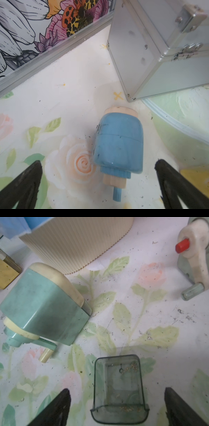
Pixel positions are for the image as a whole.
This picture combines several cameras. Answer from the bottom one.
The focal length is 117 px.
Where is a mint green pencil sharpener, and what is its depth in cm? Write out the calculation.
Location: (43, 307)
Opposite edges: (19, 346), (68, 280)
Span in the image = √((68 − 19)² + (346 − 280)²) = 82 px
True span ≈ 8.4 cm
Distance = focal length × true span ÷ span in the image = 117 × 8.4 ÷ 82 = 12.0 cm
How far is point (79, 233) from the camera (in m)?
0.17
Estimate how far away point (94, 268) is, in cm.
21.0
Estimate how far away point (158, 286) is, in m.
0.17
